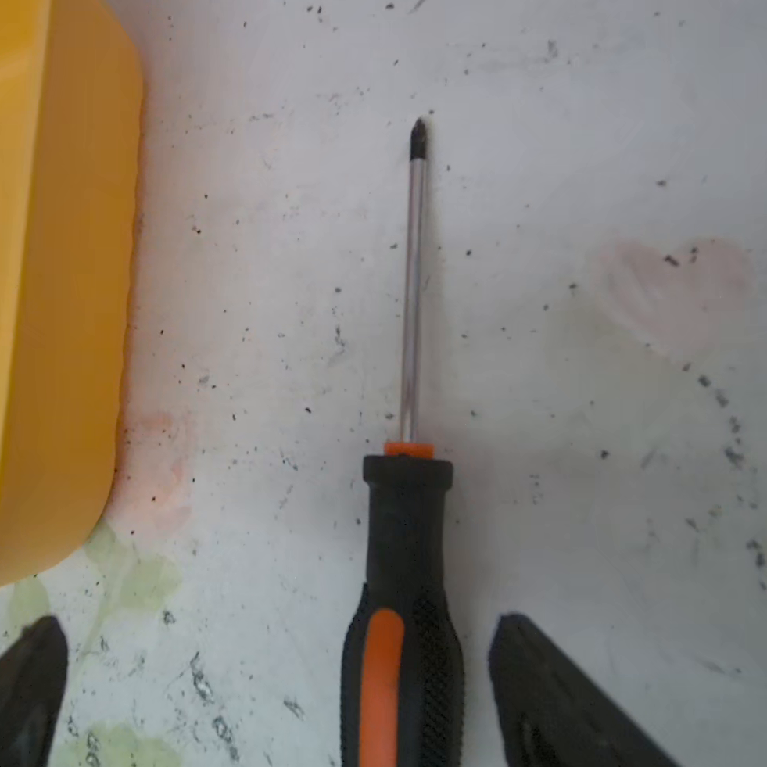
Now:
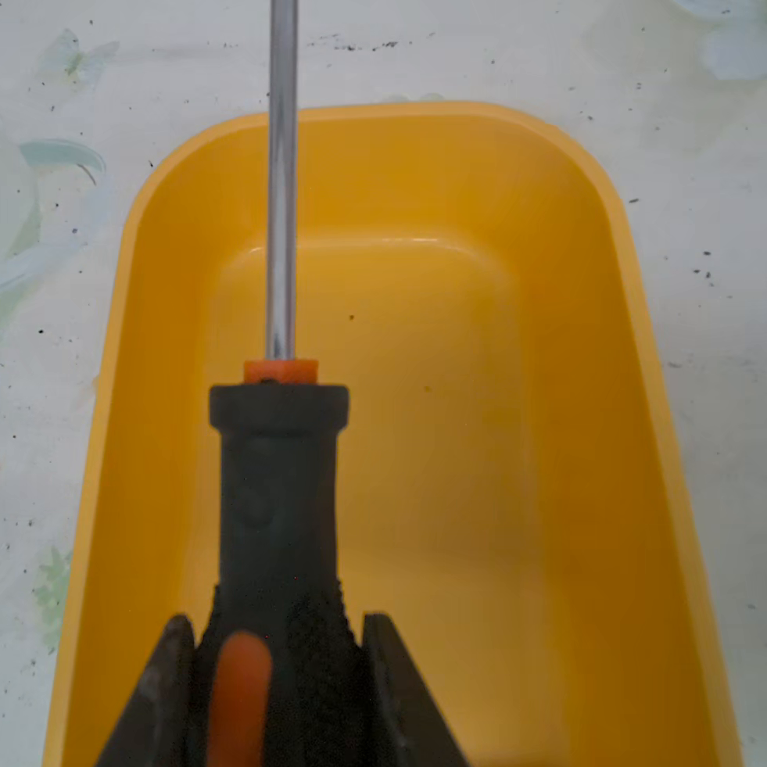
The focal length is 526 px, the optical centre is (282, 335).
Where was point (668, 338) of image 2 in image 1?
[267, 89]
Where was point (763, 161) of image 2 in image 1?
out of view
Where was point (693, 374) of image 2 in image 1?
[282, 120]
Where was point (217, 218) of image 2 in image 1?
out of view
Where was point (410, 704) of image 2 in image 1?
on the gripper
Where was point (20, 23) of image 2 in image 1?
out of view
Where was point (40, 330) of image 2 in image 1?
out of view
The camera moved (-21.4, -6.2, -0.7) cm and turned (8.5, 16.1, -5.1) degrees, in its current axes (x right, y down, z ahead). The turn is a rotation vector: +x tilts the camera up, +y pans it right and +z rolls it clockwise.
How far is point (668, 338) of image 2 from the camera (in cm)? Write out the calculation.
Match in image 1: (267, 89)
Lens distortion: small, but non-square pixels can throw off triangulation
Depth ≈ 21.3 cm
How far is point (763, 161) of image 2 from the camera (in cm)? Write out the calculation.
Match in image 1: out of view, so can't triangulate
Depth ≈ 23.4 cm
